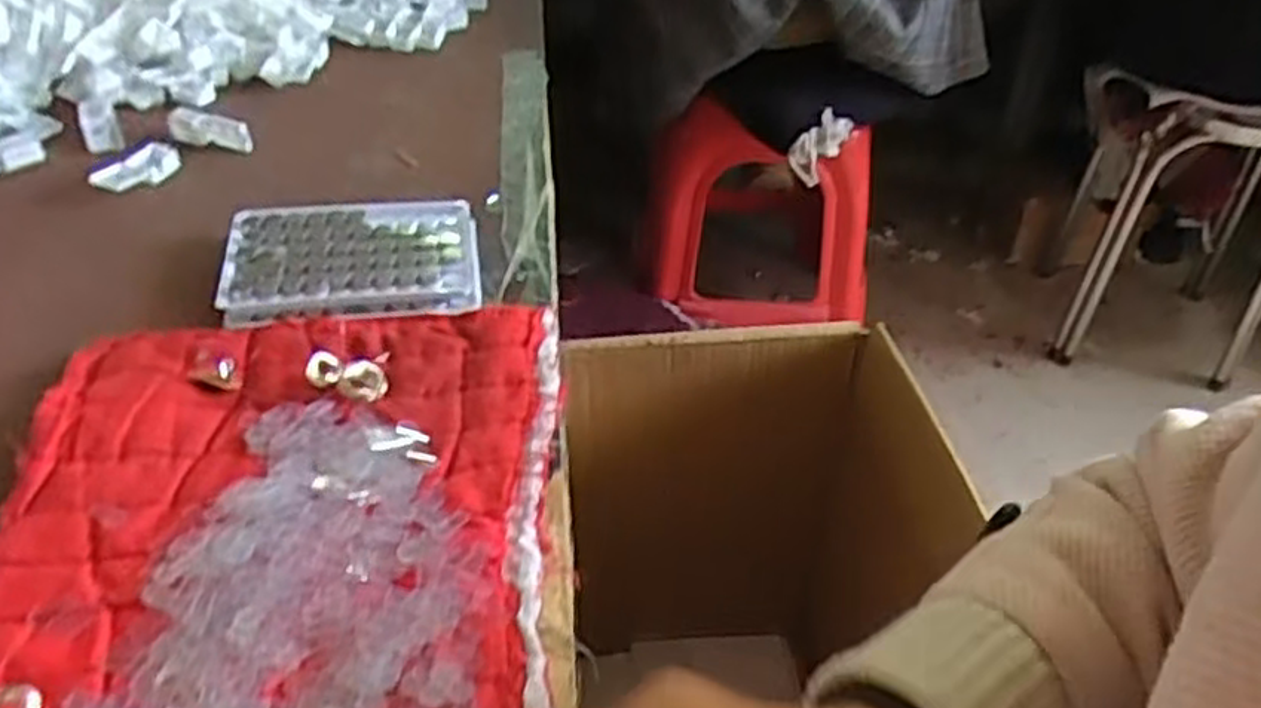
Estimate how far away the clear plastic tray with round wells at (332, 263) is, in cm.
54.9
